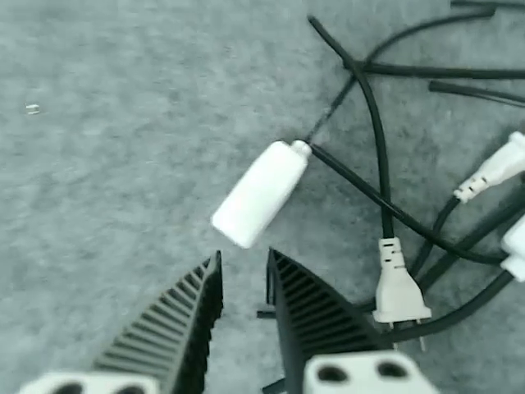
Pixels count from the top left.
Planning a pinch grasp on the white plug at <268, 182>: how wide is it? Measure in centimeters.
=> 1.9 centimeters
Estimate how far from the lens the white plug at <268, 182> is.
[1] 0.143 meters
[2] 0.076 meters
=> 1
